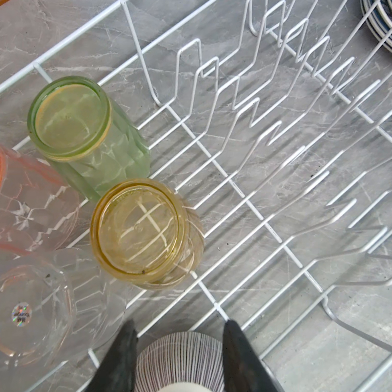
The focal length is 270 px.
How far are you from the upturned striped bowl near x=180, y=357? Measure from the fingertips. (in mm) No need to be exact. Return JSON.
Answer:
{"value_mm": 128}
